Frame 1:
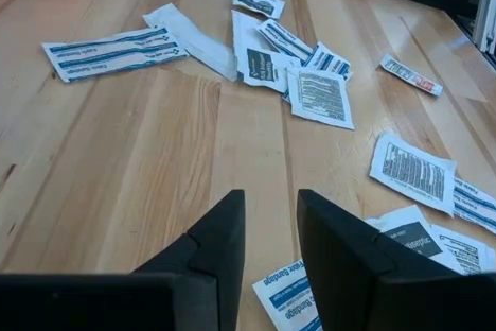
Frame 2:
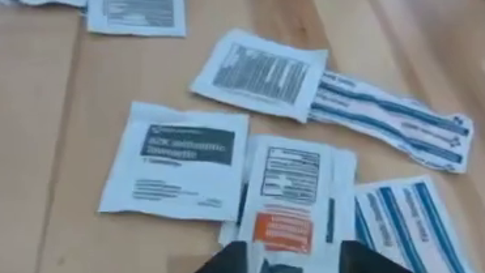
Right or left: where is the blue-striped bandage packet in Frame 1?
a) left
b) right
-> a
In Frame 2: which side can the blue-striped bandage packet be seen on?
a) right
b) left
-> a
